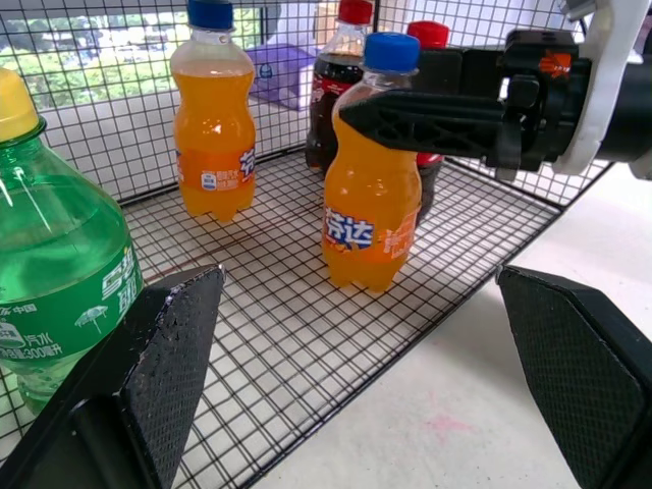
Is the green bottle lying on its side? No, it's upright.
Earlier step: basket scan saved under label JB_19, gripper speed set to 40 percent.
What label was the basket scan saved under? The basket scan was saved under the label JB_19.
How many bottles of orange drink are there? Two bottles.
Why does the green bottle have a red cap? The green bottle's cap is actually yellow, not red.
depth of the cola bottle seen at (340,61)
Answer in centimetres. Roughly is fine. Don't use digits. thirty-five centimetres
